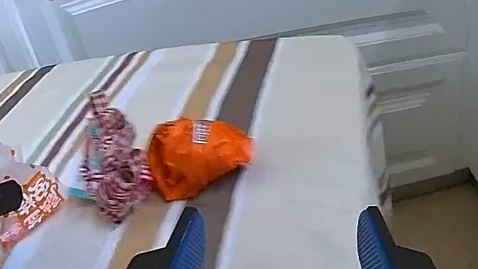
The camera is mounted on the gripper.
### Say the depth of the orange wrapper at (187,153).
0.213 meters

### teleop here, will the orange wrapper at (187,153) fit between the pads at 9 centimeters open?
Yes

